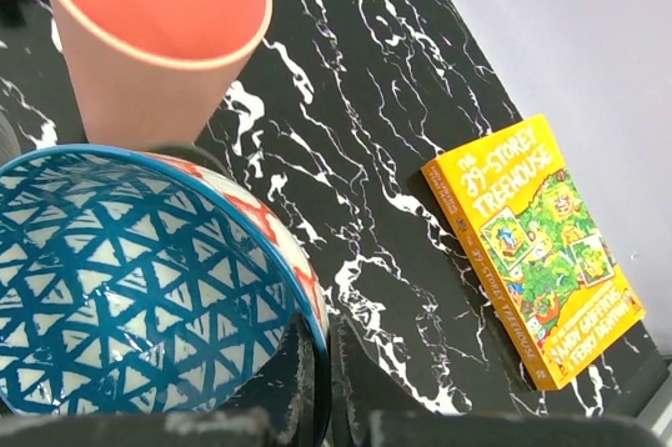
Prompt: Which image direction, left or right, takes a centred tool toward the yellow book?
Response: right

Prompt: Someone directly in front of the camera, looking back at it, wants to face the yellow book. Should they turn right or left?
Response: left

